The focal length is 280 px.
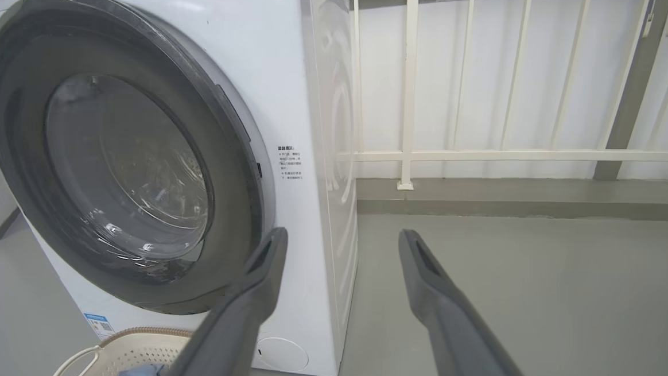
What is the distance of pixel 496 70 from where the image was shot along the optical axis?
1.03m

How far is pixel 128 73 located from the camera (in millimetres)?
328

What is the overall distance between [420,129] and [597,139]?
0.67 meters

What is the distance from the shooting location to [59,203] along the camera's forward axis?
459mm

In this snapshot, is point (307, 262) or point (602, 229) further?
point (602, 229)

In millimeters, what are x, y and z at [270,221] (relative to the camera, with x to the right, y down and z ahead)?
(-86, 45, 377)

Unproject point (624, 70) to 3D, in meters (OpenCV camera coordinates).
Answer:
(0.988, -0.398, 0.918)

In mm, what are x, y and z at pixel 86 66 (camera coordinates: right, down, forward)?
(-313, -154, 346)

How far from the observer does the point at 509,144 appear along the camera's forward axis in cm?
112.2

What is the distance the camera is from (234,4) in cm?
30.1

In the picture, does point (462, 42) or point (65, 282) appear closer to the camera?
point (65, 282)

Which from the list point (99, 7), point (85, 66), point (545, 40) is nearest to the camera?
point (99, 7)

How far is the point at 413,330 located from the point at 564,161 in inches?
41.27

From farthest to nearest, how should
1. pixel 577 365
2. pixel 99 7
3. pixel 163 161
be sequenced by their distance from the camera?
pixel 577 365 > pixel 163 161 > pixel 99 7

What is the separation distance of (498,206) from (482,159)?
199mm

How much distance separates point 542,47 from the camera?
96.5 centimetres

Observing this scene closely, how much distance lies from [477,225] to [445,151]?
1.037ft

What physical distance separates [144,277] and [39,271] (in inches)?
35.73

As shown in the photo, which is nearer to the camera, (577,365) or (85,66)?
(85,66)

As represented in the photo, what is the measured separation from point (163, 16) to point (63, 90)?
0.728 ft

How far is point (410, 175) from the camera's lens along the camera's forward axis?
1314mm

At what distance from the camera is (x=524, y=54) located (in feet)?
3.24

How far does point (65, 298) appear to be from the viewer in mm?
828
